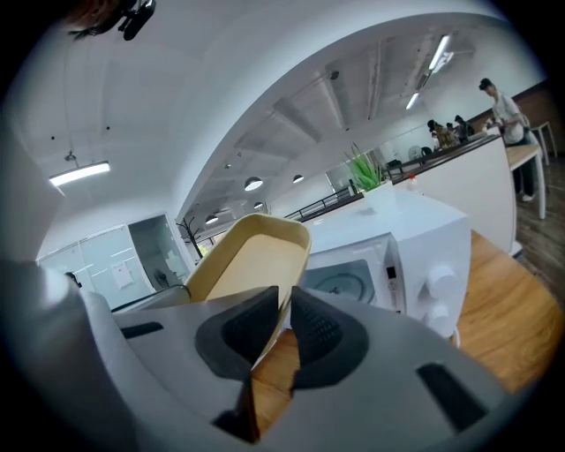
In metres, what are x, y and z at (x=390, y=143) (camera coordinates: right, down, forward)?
(4.226, -3.180, 3.949)

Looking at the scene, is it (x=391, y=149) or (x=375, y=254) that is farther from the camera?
(x=391, y=149)

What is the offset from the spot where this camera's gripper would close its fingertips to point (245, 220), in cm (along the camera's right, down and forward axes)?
(-4.4, -5.7, 6.2)

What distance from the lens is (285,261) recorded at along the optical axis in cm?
15.7

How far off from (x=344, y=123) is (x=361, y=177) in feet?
17.96

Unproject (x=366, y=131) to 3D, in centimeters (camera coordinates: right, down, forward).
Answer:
(325.2, -361.0, 411.8)

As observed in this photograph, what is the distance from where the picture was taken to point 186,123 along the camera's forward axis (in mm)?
1532

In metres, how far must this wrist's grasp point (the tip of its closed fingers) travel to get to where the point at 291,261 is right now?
0.05

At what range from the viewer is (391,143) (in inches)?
154.88

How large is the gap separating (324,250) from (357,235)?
0.06 meters

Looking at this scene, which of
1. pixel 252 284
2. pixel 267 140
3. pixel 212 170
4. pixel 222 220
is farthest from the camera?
pixel 222 220

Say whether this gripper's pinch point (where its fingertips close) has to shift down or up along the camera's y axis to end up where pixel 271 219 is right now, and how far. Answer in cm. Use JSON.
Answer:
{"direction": "up", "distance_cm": 5.8}

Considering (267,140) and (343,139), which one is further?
(343,139)

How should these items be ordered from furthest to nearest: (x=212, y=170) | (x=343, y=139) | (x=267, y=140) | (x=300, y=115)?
(x=343, y=139) → (x=267, y=140) → (x=300, y=115) → (x=212, y=170)

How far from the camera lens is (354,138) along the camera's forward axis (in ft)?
14.41

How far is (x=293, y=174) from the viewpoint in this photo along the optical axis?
5890mm

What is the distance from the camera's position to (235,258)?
0.16m

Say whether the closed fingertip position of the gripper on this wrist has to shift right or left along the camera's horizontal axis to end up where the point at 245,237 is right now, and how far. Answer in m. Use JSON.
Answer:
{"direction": "left", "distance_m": 0.046}

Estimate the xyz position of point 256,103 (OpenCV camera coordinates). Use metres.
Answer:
(-0.266, -1.134, 0.988)

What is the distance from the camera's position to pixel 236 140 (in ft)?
4.53

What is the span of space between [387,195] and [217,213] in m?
6.12

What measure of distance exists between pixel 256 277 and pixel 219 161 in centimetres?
191.0

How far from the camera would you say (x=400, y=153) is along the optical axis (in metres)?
3.88

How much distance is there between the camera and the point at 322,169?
5.44m

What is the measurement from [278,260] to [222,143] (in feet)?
5.50

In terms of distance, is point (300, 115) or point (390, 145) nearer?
point (300, 115)

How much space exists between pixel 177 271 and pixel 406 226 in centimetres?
408.8
